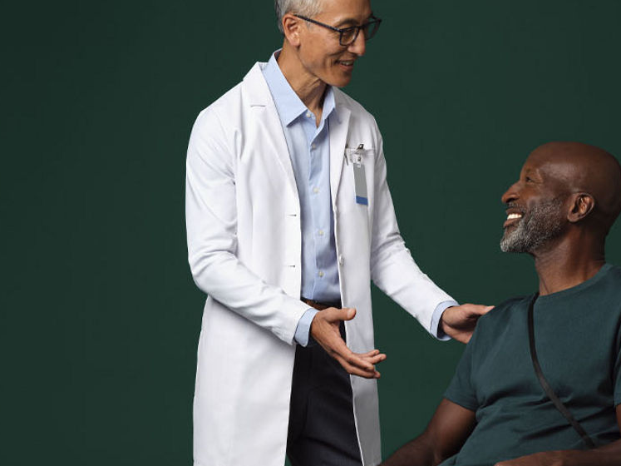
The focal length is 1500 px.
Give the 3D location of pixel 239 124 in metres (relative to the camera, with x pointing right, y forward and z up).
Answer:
(-0.17, 3.61, 0.26)

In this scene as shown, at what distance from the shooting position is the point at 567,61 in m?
6.48

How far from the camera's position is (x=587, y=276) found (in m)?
3.25

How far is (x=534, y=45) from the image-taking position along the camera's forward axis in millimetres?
6509

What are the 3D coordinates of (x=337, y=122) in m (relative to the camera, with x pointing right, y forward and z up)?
(0.07, 3.78, 0.28)

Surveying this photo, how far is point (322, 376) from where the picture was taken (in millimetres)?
3686

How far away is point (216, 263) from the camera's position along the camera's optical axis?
3.51 m

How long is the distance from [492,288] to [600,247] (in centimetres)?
302

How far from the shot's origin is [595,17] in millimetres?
6502

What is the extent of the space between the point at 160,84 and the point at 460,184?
142cm

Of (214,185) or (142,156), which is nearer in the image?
(214,185)

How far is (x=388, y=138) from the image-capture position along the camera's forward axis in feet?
21.5

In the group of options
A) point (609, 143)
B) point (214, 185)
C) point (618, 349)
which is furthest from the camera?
point (609, 143)

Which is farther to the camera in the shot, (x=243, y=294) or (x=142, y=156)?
(x=142, y=156)

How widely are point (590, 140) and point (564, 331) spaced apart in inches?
134

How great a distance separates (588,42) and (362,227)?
3.06m

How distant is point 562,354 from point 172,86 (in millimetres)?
3940

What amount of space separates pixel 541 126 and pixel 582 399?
352cm

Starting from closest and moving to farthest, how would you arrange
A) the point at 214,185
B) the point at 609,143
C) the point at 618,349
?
the point at 618,349, the point at 214,185, the point at 609,143

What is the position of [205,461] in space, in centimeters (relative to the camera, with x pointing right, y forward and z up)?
(-25, 366, -55)

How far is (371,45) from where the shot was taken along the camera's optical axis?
652cm

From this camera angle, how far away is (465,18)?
6.56 metres

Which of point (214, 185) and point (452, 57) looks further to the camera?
point (452, 57)
